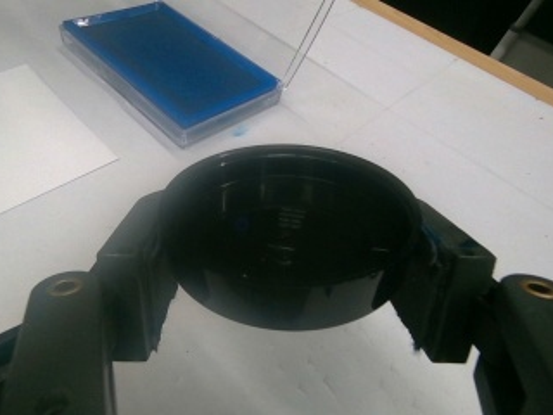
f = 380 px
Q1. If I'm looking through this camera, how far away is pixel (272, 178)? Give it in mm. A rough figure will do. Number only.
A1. 119

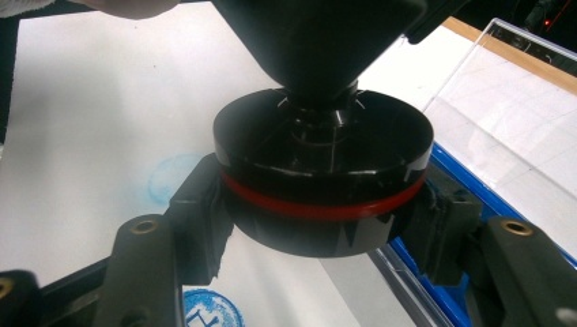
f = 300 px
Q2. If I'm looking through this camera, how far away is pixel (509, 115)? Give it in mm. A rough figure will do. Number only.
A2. 274

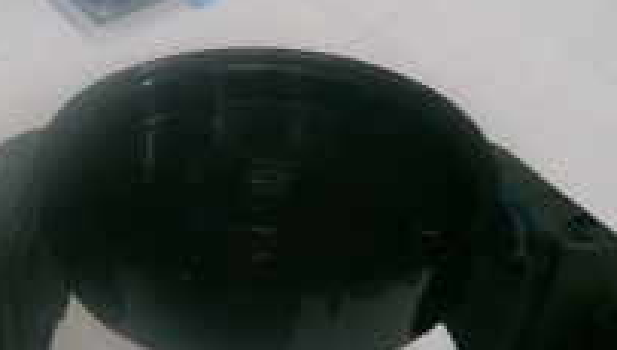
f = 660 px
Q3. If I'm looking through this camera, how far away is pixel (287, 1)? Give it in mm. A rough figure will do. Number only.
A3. 246

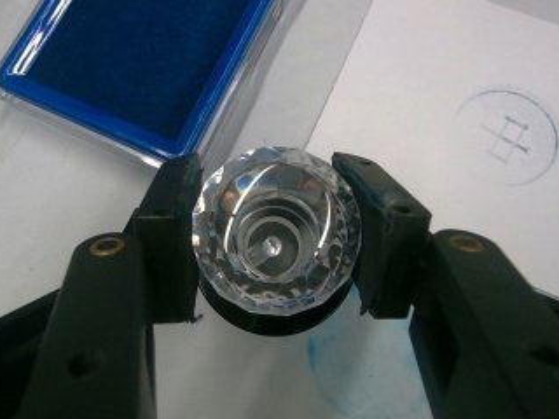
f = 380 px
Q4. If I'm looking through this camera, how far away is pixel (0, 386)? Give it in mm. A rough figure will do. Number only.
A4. 59

